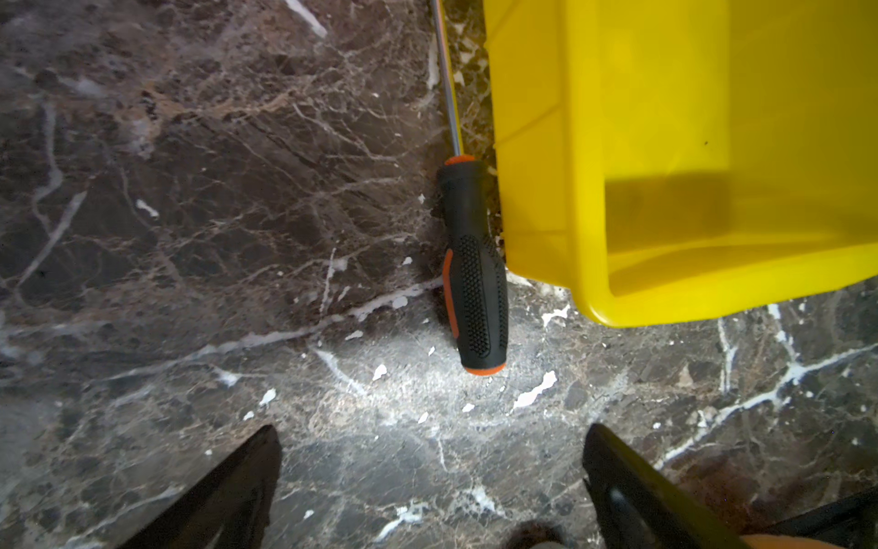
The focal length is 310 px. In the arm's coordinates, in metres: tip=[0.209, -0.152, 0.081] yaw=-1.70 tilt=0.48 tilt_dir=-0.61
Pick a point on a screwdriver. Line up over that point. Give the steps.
Screwdriver: at (473, 269)
Where the gripper would land: (398, 365)
Error right in the image ≈ 0.030 m
Error up in the image ≈ 0.048 m
Image right, in the arm's axes = (cos(yaw), sin(yaw)) = (cos(-1.70), sin(-1.70)) = (-0.129, -0.992)
Image up, in the arm's axes = (-sin(yaw), cos(yaw)) = (0.992, -0.129)
Move = error right × image right + error up × image up = 0.030 × (-0.129, -0.992) + 0.048 × (0.992, -0.129) = (0.044, -0.036) m
New position = tip + move = (0.209, -0.152) + (0.044, -0.036) = (0.253, -0.188) m
Distance to move = √(0.044² + (-0.036)²) = 0.057 m
Already lined up (within 0.02 m)? 0.057 ≥ 0.02, so no
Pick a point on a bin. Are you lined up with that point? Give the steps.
Bin: at (687, 119)
Where the gripper would land: (398, 365)
Error right in the image ≈ 0.179 m
Error up in the image ≈ 0.131 m
Image right, in the arm's axes = (cos(yaw), sin(yaw)) = (cos(-1.70), sin(-1.70)) = (-0.129, -0.992)
Image up, in the arm's axes = (-sin(yaw), cos(yaw)) = (0.992, -0.129)
Move = error right × image right + error up × image up = 0.179 × (-0.129, -0.992) + 0.131 × (0.992, -0.129) = (0.107, -0.194) m
New position = tip + move = (0.209, -0.152) + (0.107, -0.194) = (0.316, -0.346) m
Distance to move = √(0.107² + (-0.194)²) = 0.222 m
Lined up (within 0.02 m)? 0.222 ≥ 0.02, so no
